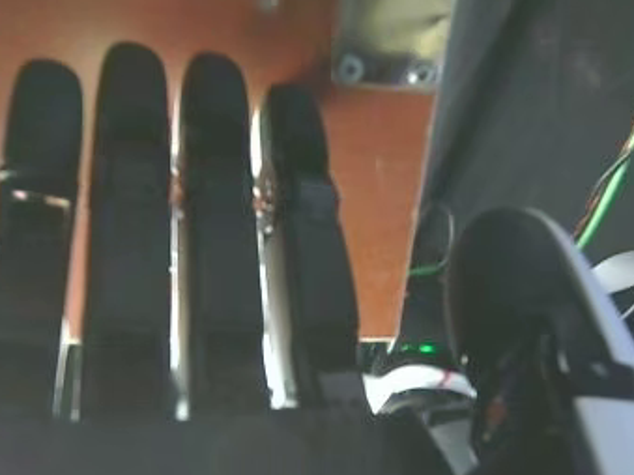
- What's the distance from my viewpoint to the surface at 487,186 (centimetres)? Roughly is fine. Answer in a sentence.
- The distance from the camera to the surface at 487,186 is 78 cm.
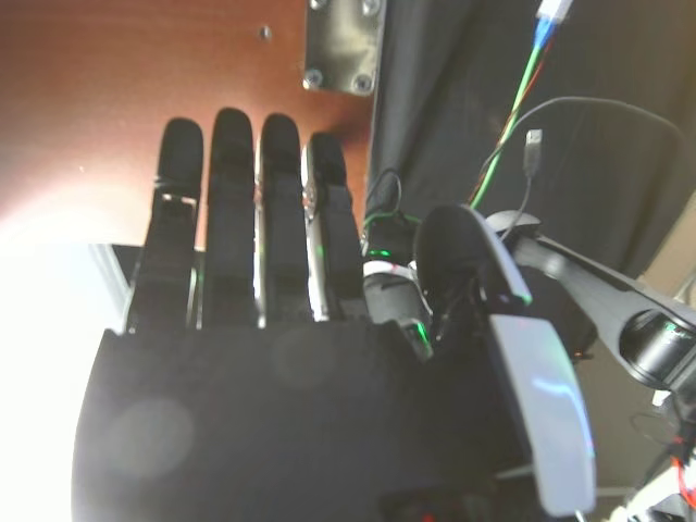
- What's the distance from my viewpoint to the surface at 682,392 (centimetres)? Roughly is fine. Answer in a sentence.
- The distance from the camera to the surface at 682,392 is 35 cm.
